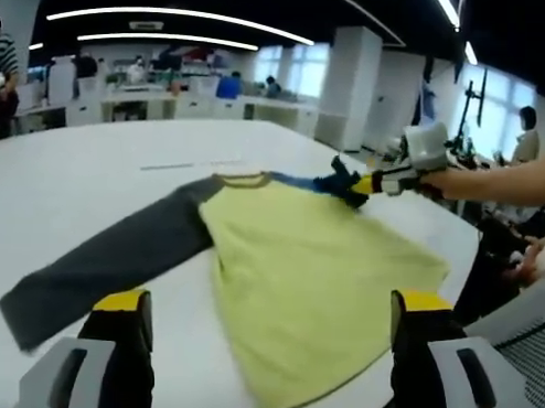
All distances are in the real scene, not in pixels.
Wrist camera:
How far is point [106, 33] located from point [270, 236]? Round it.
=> 6.11m
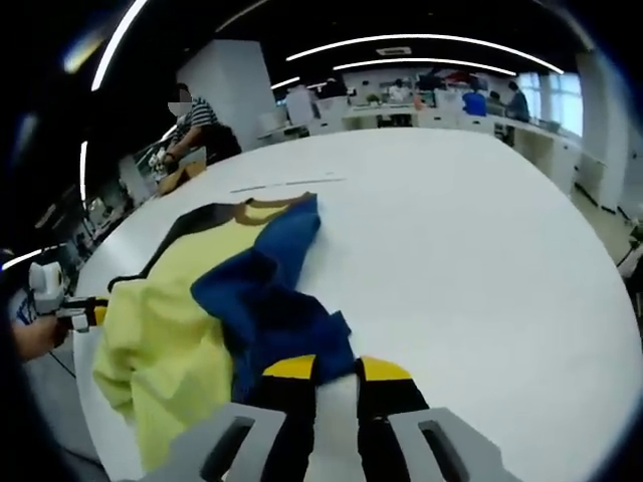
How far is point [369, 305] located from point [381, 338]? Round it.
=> 0.03m
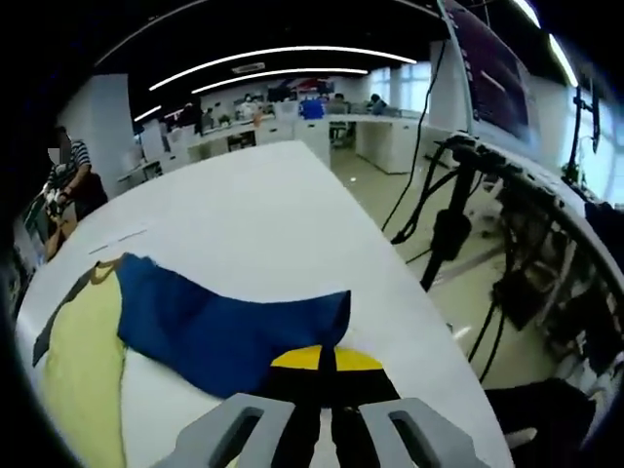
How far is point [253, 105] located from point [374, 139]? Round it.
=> 3.37m
